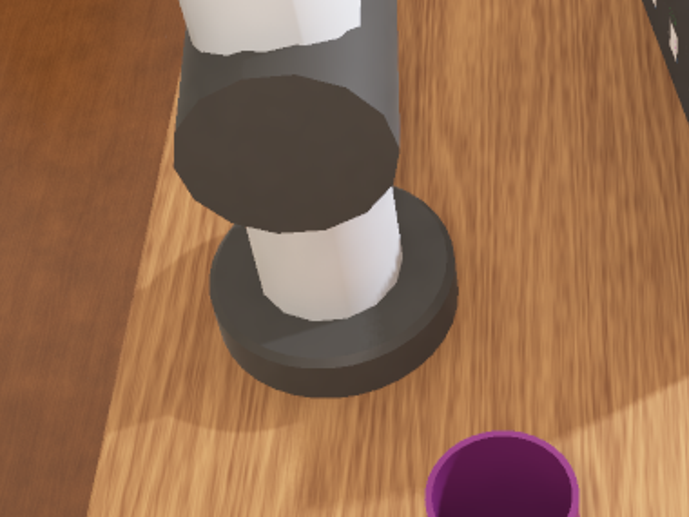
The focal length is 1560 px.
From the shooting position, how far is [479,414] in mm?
818

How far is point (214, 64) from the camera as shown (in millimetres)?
690

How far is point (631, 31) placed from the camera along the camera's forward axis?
3.252ft

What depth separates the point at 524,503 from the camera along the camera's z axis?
0.73 m

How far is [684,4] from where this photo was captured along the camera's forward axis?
0.89 m

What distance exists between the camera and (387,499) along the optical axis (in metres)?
0.79

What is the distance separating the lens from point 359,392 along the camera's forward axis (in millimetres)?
830

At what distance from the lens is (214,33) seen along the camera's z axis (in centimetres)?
68.3

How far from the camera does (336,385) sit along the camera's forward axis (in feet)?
2.70
